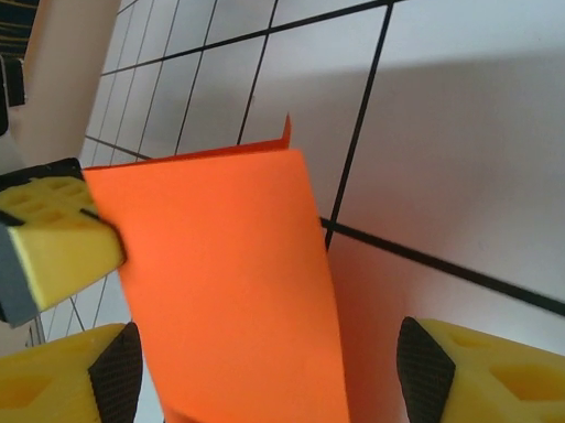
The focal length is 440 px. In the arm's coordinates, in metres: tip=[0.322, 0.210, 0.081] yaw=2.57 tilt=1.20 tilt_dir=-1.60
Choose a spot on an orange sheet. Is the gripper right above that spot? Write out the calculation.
Orange sheet: at (225, 273)
Going straight down, the gripper lands at: (458, 357)
Gap right in the image: about -0.036 m
Gap up in the image: about 0.026 m
Image right, in the arm's axes = (cos(yaw), sin(yaw)) = (cos(2.57), sin(2.57)) = (-0.841, 0.541)
Image up, in the arm's axes = (-sin(yaw), cos(yaw)) = (-0.541, -0.841)
Move = gap right * image right + gap up * image up = -0.036 * (-0.841, 0.541) + 0.026 * (-0.541, -0.841) = (0.016, -0.041) m
Goal = tip + move = (0.322, 0.210) + (0.016, -0.041) = (0.338, 0.169) m
Distance to move = sqrt(0.016^2 + (-0.041)^2) = 0.044 m
Lined up (within 0.02 m)? 0.044 >= 0.02, so no
